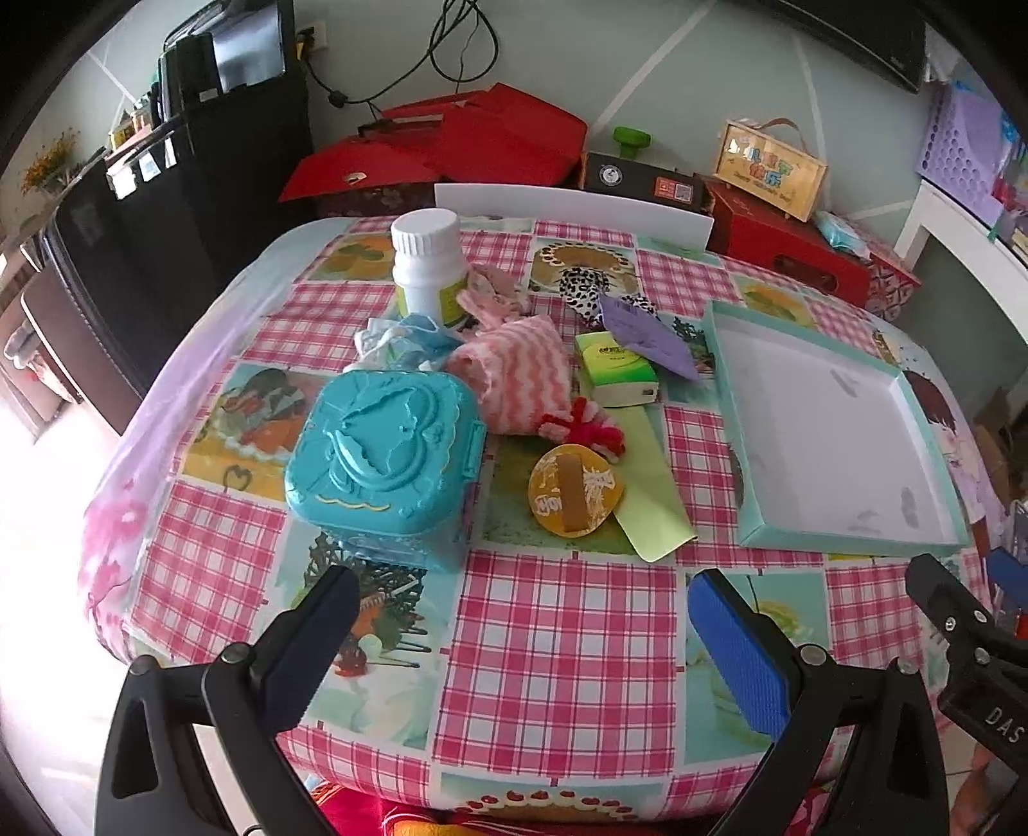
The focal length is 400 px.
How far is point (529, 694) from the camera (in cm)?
16.9
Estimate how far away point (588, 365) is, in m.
0.263
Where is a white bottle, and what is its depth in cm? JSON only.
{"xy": [430, 271], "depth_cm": 25.2}
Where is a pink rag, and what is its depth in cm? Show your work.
Pixel: (515, 367)
Opposite edges: (488, 330), (541, 415)
Apparent size = sqrt((541 - 488)^2 + (415 - 330)^2) = 100 px
Physical size ≈ 6.0 cm
Distance from the camera = focal length * physical size / apparent size = 400 * 6.0 / 100 = 24.0 cm
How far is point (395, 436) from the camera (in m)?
0.152
